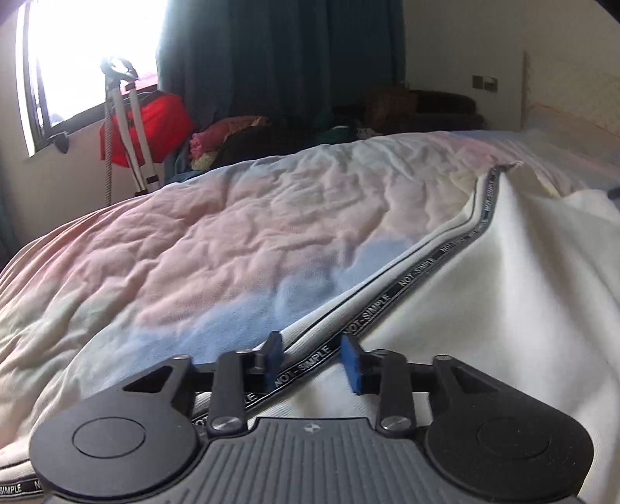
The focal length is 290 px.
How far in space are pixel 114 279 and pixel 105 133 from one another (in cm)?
88.8

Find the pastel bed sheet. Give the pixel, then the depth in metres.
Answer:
(217, 233), 0.329 metres

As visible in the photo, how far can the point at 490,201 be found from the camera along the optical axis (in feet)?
0.84

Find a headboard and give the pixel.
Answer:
(574, 97)

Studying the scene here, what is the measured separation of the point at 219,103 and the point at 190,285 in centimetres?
134.1

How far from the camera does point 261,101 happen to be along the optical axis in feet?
4.46

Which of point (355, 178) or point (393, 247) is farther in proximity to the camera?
point (355, 178)

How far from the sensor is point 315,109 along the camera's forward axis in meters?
1.51

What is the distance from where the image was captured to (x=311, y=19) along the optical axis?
119.9 cm

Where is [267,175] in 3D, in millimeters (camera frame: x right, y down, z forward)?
(-79, -158, 473)

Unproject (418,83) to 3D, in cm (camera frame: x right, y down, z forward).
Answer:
(72.6, -127.5, 160.8)

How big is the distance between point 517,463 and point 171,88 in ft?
5.09

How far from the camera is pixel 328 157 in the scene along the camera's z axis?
0.53 meters

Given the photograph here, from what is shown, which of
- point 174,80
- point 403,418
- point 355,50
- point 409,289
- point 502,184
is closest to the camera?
point 403,418

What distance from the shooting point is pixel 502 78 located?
1.08m

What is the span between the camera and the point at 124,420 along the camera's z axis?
0.05 meters

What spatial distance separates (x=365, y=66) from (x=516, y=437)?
2007 millimetres

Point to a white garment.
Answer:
[504,310]

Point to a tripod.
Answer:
(128,128)

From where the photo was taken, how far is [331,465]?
0.05 meters

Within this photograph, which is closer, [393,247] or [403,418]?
[403,418]

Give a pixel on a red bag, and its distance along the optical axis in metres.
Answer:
(155,120), 0.912 metres
